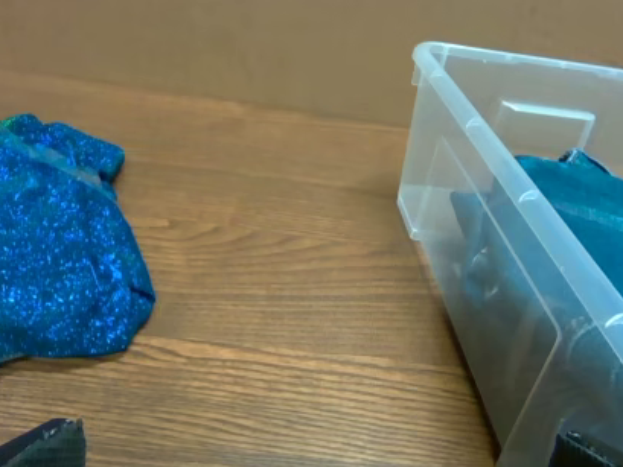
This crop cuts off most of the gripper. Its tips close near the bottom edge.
<question>how far sideways is the container at (507, 105) from the tool tip
(Unit: centimeters)</question>
<answer>Around 16.3 centimetres right.</answer>
<question>Estimate the camera's range to the container at (507, 105). (Unit: centimeters)</question>
<answer>It's roughly 42.9 centimetres from the lens.</answer>
<question>Up or down in the image to point at the container at (507, 105)?</question>
<answer>In the picture, up.</answer>
